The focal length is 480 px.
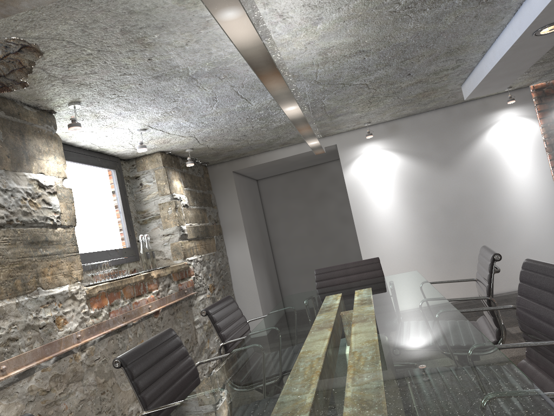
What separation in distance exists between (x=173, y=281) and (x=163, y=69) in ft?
6.65

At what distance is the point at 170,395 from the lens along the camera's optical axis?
5.90 ft

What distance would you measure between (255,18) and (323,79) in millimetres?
2310

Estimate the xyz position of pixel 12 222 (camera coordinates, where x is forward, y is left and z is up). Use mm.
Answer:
(2372, 1307, -71)

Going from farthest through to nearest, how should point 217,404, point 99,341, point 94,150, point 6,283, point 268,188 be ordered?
point 268,188 → point 94,150 → point 99,341 → point 6,283 → point 217,404

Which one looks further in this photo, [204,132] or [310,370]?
[204,132]

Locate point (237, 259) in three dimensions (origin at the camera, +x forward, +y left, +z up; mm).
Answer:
(5788, 473, -617)

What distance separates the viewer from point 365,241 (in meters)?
5.53

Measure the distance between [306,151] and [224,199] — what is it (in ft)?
3.76

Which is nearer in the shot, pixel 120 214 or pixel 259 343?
pixel 259 343

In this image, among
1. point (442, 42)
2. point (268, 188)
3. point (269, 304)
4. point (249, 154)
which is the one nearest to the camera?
point (442, 42)

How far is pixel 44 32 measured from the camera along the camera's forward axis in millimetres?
1973

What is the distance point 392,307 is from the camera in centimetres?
214

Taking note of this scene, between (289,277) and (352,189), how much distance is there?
6.72 ft

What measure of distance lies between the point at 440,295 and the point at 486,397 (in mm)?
1230

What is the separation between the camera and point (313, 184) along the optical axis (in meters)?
7.01

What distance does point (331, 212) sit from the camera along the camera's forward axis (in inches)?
274

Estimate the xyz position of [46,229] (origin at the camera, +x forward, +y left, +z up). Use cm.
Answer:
(262, 126, -12)

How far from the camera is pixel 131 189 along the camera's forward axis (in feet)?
14.9

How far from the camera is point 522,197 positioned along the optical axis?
17.2 feet

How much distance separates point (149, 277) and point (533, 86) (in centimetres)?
441

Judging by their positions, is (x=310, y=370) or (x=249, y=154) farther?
(x=249, y=154)

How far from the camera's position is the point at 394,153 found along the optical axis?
549cm
